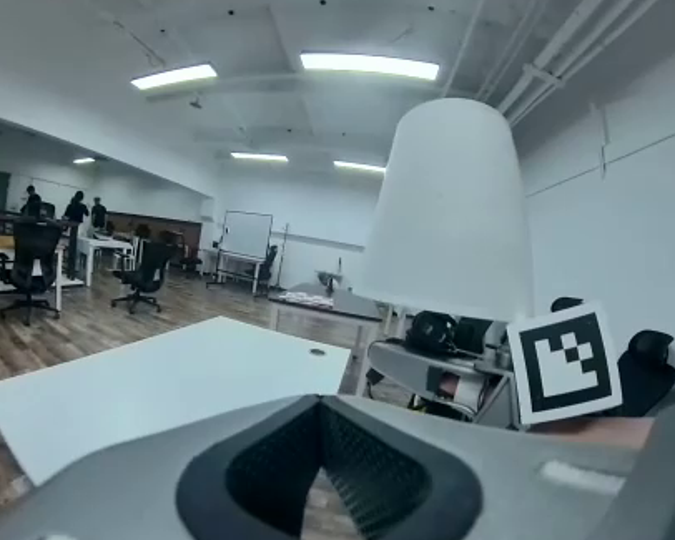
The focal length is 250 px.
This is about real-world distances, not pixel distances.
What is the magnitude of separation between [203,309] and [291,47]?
359.8cm

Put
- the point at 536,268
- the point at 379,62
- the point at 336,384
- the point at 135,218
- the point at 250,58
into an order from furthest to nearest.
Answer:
the point at 135,218
the point at 250,58
the point at 536,268
the point at 379,62
the point at 336,384

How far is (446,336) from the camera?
230 millimetres

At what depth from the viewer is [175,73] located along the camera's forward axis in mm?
1882

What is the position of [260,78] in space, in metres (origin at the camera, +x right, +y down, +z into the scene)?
(-0.986, -2.579, 2.789)

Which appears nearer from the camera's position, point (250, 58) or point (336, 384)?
point (336, 384)

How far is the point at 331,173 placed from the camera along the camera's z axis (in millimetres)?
5234

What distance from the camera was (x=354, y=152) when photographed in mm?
4587

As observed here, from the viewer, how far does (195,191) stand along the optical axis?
481.0cm

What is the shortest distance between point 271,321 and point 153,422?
139.3cm

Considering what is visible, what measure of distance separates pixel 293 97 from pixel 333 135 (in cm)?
111.7

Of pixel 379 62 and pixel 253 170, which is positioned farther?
pixel 253 170

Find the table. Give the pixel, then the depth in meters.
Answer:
[172,378], 0.496 meters

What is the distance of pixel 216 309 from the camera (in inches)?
133.92

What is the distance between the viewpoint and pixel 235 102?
3389 millimetres

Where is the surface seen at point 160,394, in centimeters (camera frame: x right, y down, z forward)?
(-37.0, 26.7, 42.3)

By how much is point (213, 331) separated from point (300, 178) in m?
4.98

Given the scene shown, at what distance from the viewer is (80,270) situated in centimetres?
287.7
